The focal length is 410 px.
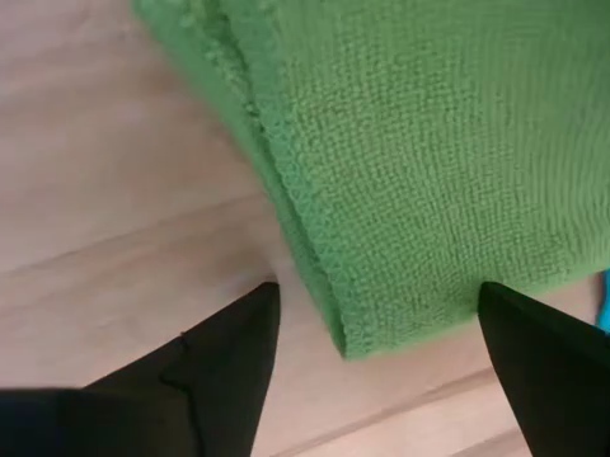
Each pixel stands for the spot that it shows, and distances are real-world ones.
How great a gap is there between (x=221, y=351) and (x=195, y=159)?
38 mm

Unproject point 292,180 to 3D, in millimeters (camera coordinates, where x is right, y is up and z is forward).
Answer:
(-2, 10, 88)

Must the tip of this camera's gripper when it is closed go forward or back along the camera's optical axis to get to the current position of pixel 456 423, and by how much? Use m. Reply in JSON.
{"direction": "forward", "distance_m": 0.043}

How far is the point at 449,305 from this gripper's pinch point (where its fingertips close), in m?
0.019

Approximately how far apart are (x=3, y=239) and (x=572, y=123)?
127 mm

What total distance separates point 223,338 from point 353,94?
2.14 inches

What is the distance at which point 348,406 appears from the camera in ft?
0.428

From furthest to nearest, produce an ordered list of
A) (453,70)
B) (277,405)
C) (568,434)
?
(277,405) → (453,70) → (568,434)

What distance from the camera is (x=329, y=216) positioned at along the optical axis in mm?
93

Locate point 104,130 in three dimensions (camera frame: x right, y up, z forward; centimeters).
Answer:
(-3.6, 1.8, 7.8)

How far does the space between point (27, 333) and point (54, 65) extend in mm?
57

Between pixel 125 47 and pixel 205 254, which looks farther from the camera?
pixel 205 254

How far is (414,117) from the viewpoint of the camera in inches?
3.53

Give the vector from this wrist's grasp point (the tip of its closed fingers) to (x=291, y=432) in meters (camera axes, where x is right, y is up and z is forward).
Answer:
(-0.025, -0.044, 0.022)

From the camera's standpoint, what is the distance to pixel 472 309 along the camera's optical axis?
0.111m

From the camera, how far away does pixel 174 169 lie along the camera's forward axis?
3.31 inches

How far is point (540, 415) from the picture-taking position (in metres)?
0.076

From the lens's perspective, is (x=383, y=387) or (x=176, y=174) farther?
(x=383, y=387)

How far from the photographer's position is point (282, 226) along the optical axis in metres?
0.094

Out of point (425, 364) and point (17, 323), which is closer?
point (17, 323)

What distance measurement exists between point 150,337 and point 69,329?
0.055 feet

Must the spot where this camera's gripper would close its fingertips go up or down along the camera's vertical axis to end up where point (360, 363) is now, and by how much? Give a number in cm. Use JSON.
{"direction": "down", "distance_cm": 2.1}

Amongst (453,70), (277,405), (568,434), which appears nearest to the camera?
(568,434)

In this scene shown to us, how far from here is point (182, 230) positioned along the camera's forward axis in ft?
0.295

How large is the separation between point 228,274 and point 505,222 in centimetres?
7.1

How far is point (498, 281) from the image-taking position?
10.8cm

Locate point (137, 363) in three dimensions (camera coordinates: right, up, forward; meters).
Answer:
(-0.026, -0.021, 0.067)
